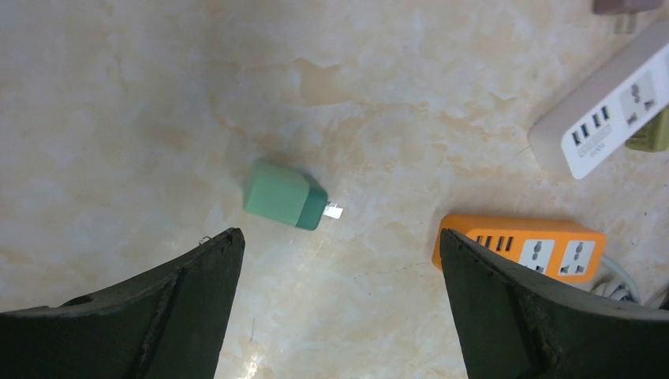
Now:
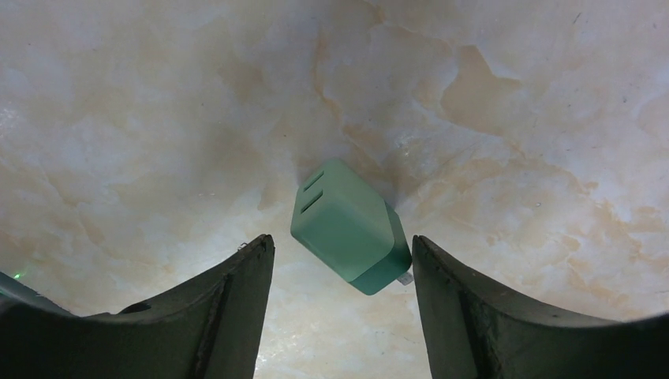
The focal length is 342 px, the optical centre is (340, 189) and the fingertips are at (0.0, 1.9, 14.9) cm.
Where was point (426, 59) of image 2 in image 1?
[277, 77]
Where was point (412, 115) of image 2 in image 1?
[288, 112]
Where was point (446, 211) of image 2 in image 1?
[347, 162]
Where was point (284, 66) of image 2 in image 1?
[196, 119]
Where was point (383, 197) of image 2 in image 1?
[299, 172]
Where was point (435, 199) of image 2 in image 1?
[334, 158]
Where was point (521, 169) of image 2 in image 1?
[375, 114]
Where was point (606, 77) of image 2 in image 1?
[386, 40]
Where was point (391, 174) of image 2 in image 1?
[296, 155]
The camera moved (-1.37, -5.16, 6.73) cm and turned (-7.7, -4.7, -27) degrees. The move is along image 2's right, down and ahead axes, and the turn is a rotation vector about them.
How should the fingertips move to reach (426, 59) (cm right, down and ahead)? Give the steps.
In image 1: (277, 77)
Lens distortion: small
Without the rotation = (277, 77) rotated by (7.7, 4.7, 27) degrees = (373, 15)
Shift in x = 373 - 426 = -53 px
Pixels from centre = 373 - 340 = 33 px
Depth = (focal length * move right - pixels from centre * move ahead) / shift = (342 * (-1.37) - 33 * 6.73) / (-53) = (-468.54 - 222.09) / (-53) = -690.63 / (-53) = 13.0 cm
Right of the camera = (x - centre x) * depth / focal length = (426 - 340) * 13.0 / 342 = 3.3 cm
Down from the camera = (y - centre y) * depth / focal length = (59 - 189) * 13.0 / 342 = -4.9 cm
From the fingertips = (right, down, depth) - fingertips = (3.3, -4.9, 13.0) - (0.0, 1.9, 14.9) = (3.3, -6.8, -1.9) cm
Between the fingers? no
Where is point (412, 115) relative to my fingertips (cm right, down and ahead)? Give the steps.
In image 1: (288, 112)
Lens distortion: small
Without the rotation = (288, 112) rotated by (7.7, 4.7, 27) degrees = (367, 55)
Shift in y = 55 - 115 = -60 px
Pixels from centre = 55 - 189 = -134 px
Depth = (focal length * move down - pixels from centre * move ahead) / shift = (342 * (-5.16) - (-134) * 6.73) / (-60) = (-1764.72 - (-901.82)) / (-60) = -862.9 / (-60) = 14.4 cm
Right of the camera = (x - centre x) * depth / focal length = (412 - 340) * 14.4 / 342 = 3.0 cm
Down from the camera = (y - centre y) * depth / focal length = (115 - 189) * 14.4 / 342 = -3.1 cm
From the fingertips = (right, down, depth) - fingertips = (3.0, -3.1, 14.4) - (0.0, 1.9, 14.9) = (3.0, -5.0, -0.5) cm
Between the fingers? no
